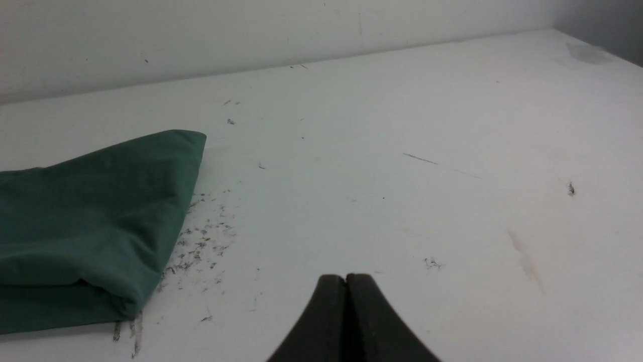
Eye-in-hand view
the point at (73,59) depth from viewpoint = 713 mm
the point at (336,226) camera depth = 378 mm
camera depth of the point at (493,37) = 781 mm
